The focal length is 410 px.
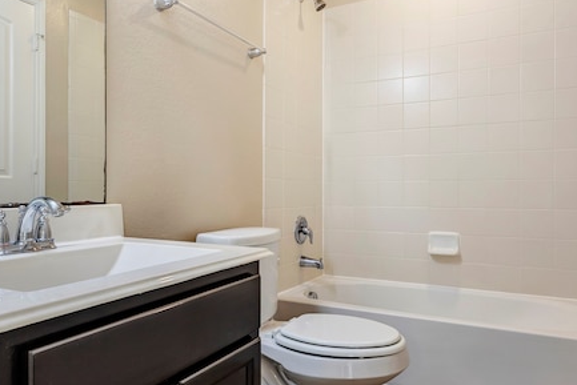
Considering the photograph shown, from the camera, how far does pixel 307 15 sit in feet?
8.32

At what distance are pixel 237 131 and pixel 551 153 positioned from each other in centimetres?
165

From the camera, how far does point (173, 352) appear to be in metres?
0.73

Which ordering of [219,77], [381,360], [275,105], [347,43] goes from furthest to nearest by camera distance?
[347,43], [275,105], [219,77], [381,360]

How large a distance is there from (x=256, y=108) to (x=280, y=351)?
112 centimetres

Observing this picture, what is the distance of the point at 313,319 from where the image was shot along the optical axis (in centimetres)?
168

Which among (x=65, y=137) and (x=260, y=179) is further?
(x=260, y=179)

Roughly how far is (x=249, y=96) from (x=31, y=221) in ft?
3.99

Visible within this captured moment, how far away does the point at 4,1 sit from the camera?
98 centimetres

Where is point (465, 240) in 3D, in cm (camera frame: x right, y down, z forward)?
(101, 27, 239)

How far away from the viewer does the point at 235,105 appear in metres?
1.86

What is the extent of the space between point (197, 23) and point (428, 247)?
1.75 meters

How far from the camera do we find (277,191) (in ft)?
7.25

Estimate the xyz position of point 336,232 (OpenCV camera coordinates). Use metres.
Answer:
(0.31, 0.26, 2.72)

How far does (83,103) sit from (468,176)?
2.03 meters

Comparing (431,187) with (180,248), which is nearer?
(180,248)

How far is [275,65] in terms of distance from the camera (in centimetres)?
219

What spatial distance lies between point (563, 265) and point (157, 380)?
222cm

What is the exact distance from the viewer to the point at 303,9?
249 cm

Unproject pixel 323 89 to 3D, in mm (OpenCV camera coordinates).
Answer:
(229, -683, 2732)

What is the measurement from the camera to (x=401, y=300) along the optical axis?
8.10ft

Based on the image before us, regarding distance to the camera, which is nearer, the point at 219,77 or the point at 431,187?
the point at 219,77

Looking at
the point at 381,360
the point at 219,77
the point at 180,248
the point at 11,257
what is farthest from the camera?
the point at 219,77
